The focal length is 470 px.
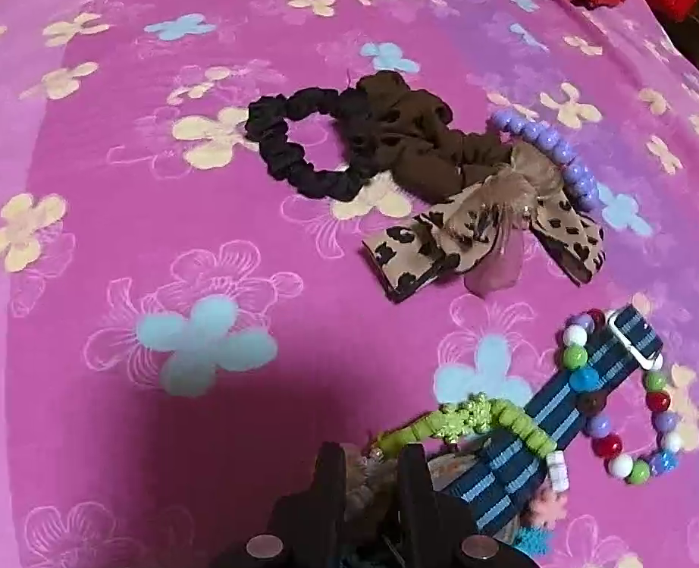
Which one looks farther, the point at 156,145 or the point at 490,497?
the point at 156,145

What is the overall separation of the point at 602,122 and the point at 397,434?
0.877ft

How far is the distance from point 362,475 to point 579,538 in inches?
3.27

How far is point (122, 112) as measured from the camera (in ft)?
0.650

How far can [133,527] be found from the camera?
111 millimetres

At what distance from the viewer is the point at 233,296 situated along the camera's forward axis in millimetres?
156

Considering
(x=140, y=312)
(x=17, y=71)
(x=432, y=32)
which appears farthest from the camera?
(x=432, y=32)

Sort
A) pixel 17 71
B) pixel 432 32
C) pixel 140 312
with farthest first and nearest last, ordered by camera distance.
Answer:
1. pixel 432 32
2. pixel 17 71
3. pixel 140 312

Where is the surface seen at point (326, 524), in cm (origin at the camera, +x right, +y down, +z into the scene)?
(-0.4, 4.3, 7.6)

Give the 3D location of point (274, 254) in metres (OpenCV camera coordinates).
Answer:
(-0.027, -0.011, 0.168)

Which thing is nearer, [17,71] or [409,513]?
[409,513]

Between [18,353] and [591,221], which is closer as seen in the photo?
[18,353]

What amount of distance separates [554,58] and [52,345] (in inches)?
14.78

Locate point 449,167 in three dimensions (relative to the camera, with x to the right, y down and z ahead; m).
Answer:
(0.040, -0.048, 0.185)

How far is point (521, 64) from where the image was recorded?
11.59 inches

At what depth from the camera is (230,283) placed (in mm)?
159

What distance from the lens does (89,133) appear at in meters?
0.188

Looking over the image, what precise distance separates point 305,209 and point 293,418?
0.083 m

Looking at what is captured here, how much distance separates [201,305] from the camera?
0.152 metres

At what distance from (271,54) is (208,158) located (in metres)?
0.093

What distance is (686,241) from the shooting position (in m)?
0.231

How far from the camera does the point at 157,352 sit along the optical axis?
0.462ft

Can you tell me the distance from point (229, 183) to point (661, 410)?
20.2 centimetres
